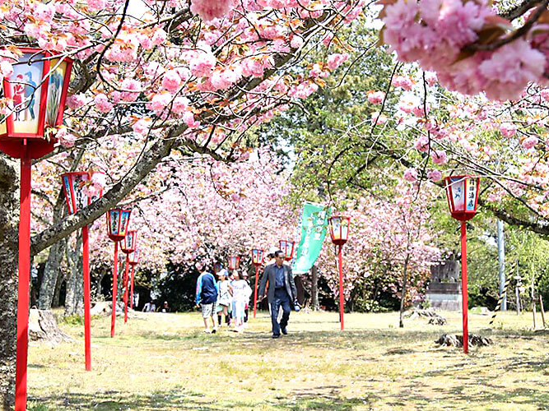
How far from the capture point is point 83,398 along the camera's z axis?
5.66 m

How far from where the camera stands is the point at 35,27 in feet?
12.5

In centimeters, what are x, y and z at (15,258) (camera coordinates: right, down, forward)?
(-183, 37, 469)

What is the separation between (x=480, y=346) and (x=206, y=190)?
15203mm

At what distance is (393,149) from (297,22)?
16.8 ft

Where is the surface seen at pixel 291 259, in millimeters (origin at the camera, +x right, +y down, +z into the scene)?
(521, 1626, 20145)

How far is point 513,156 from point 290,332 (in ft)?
18.2

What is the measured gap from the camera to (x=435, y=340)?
33.8ft

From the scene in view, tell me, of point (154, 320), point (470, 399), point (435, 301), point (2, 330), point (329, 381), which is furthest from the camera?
point (435, 301)

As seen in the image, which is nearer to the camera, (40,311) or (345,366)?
(345,366)

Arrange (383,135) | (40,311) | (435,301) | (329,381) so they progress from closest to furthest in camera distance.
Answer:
(329,381)
(383,135)
(40,311)
(435,301)

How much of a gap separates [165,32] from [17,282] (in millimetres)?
2082

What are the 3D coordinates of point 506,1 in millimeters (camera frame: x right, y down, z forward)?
(2459, -2167, 7094)

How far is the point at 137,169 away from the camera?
4.66 meters

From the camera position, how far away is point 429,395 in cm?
595

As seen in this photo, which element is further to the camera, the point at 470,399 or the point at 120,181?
the point at 470,399

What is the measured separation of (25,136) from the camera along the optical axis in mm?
3969

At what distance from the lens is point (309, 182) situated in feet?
35.0

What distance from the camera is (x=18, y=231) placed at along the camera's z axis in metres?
4.73

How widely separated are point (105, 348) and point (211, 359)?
199 centimetres

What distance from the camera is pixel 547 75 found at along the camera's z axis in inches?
48.1

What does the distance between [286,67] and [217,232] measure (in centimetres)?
2049
